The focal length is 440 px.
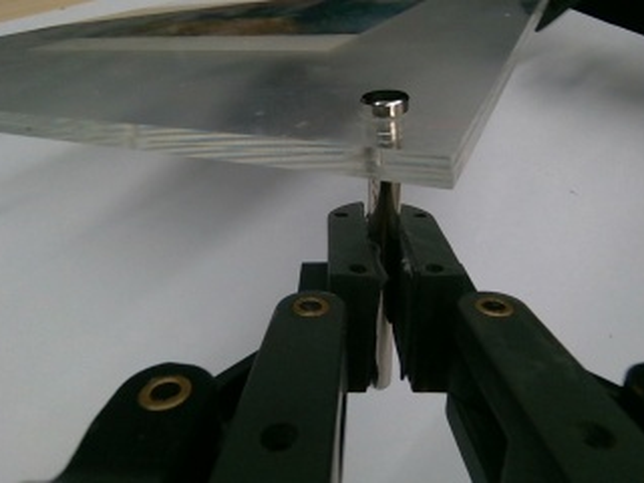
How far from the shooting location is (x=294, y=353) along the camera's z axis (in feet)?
0.21

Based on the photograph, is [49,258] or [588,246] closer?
[49,258]

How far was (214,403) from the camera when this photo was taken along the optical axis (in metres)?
0.06

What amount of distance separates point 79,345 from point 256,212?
0.10 m

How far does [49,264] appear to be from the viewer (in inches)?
7.71

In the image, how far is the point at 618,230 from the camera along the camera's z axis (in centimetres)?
23.5

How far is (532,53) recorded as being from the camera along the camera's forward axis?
14.73 inches

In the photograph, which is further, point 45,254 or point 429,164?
point 45,254

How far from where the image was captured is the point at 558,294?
8.00 inches

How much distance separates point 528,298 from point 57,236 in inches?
8.66

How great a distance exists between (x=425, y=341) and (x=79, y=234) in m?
0.18

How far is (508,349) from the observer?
62 millimetres

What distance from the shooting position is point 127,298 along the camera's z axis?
18.7cm

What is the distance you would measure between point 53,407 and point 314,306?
13.0 cm

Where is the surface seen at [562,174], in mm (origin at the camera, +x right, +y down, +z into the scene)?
(151, -42, 264)

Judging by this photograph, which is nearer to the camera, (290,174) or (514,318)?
(514,318)

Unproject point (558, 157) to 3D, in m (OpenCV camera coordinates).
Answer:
(0.155, -0.055, 0.276)
